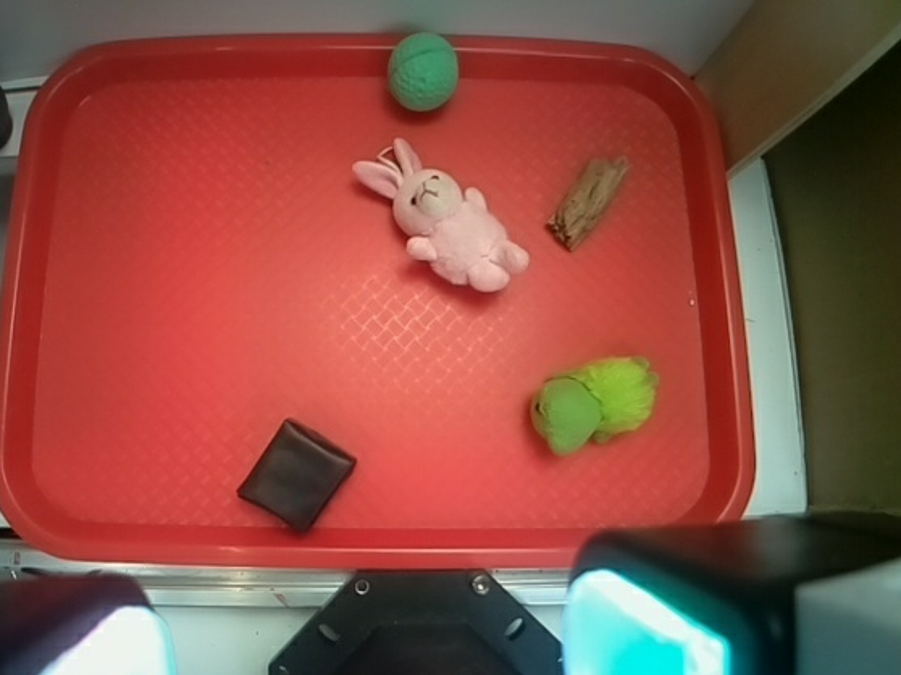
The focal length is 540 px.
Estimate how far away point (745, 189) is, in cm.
32.8
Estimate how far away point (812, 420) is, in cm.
30.4
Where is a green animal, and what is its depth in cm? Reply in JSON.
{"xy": [591, 404], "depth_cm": 26.9}
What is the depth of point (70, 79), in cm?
30.3
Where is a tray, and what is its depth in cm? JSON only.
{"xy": [205, 322], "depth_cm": 29.8}
